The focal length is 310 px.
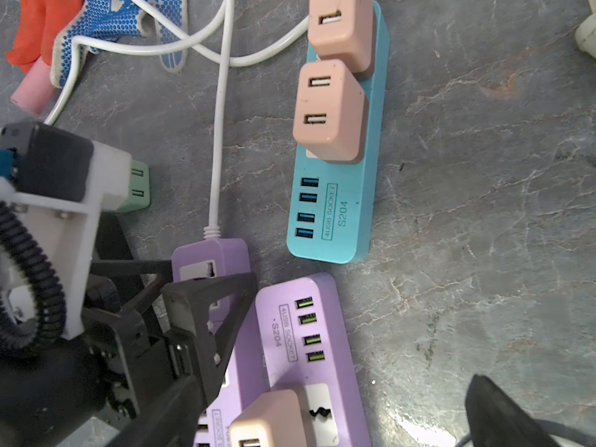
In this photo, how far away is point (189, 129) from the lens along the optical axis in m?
0.297

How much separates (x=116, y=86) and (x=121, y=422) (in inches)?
11.88

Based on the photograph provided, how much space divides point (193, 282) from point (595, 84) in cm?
25.3

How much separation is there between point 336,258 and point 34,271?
0.141 meters

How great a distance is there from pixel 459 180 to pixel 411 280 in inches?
2.69

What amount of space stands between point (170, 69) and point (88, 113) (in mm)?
122

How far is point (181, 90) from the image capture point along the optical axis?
0.304 meters

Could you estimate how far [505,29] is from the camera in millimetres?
182

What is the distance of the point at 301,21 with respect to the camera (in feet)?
0.821

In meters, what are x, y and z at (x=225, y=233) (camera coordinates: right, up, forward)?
(-0.059, -0.007, 0.272)

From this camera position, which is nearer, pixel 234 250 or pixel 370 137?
pixel 370 137

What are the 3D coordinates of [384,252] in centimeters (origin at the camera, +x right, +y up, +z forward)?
(6.0, -1.8, 21.0)

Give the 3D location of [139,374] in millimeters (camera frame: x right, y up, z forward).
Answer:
(-74, -67, 160)

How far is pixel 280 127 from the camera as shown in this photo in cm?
25.4

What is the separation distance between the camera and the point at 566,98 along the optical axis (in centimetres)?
16.6

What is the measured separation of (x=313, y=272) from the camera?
23.4cm

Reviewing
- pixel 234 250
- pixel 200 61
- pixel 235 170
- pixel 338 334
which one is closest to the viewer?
pixel 338 334

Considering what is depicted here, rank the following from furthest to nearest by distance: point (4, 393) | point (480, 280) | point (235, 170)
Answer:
point (235, 170) → point (480, 280) → point (4, 393)

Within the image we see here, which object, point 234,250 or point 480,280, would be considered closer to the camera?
point 480,280

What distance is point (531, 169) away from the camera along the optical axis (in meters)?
0.173

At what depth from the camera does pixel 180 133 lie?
30.2cm

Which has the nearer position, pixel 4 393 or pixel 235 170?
pixel 4 393

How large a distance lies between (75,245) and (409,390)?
0.668ft
